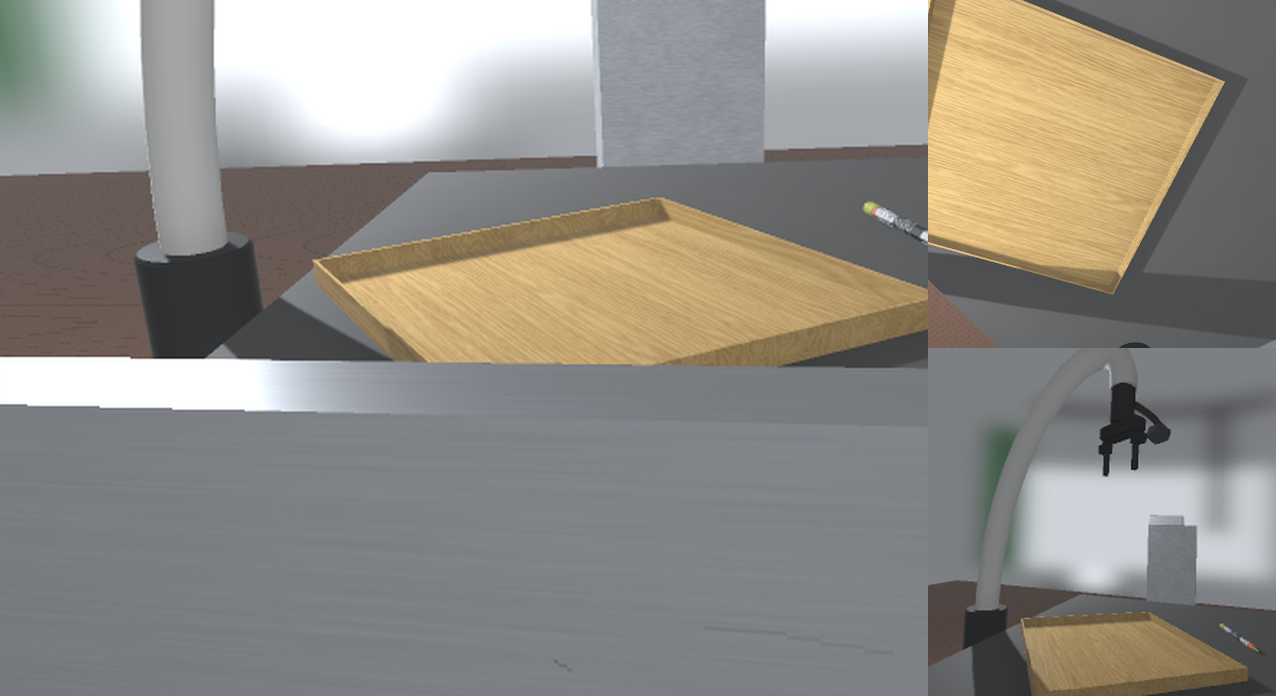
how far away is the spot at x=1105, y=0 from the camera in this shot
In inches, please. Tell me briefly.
Depth: 14.0 inches.
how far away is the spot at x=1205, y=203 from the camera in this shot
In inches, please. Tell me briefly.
Depth: 17.8 inches.
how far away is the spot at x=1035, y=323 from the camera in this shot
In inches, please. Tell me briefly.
Depth: 18.3 inches.
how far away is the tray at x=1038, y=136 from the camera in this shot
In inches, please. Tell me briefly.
Depth: 14.9 inches.
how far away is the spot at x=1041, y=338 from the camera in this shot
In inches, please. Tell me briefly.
Depth: 18.7 inches.
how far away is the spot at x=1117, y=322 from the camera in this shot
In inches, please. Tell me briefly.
Depth: 19.3 inches.
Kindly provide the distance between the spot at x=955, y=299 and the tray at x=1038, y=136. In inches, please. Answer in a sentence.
That's roughly 10.0 inches.
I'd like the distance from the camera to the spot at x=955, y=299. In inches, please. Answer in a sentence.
It's 16.8 inches away.
